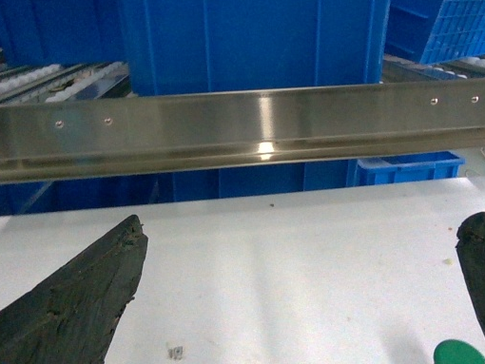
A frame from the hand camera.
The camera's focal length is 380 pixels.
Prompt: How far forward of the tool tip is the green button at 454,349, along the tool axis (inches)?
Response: 3.4 inches

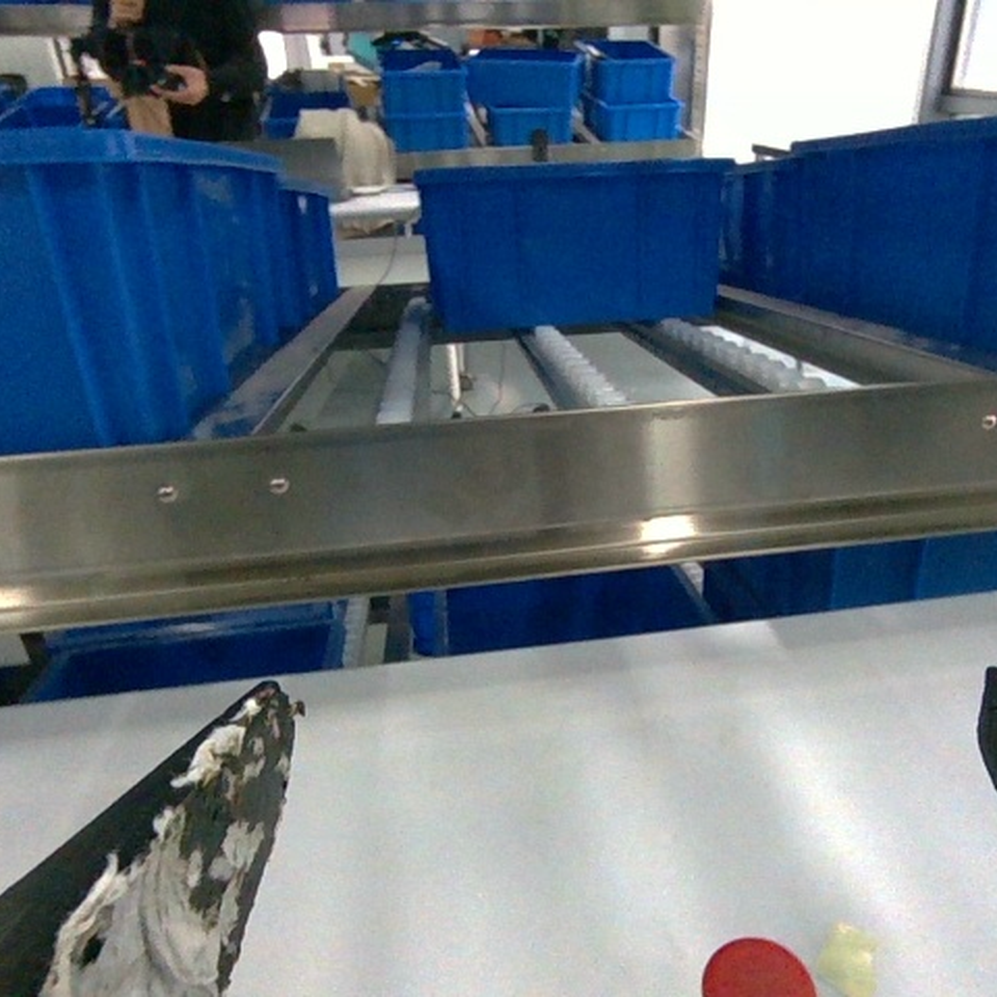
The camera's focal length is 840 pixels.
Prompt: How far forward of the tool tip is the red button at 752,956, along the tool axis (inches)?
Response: 3.7 inches

